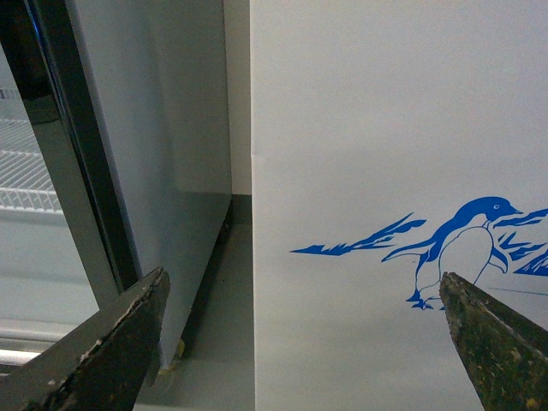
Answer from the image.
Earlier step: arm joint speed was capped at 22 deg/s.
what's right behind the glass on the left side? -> white wire shelving
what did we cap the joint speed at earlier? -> The joint speed was capped at 22 deg/s.
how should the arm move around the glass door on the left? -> slowly, without knocking the glass
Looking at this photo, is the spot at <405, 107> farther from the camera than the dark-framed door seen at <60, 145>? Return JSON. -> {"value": false}
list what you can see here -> glass door, wire shelf, white panel with a blue penguin picture, grey side panel, gripper fingers
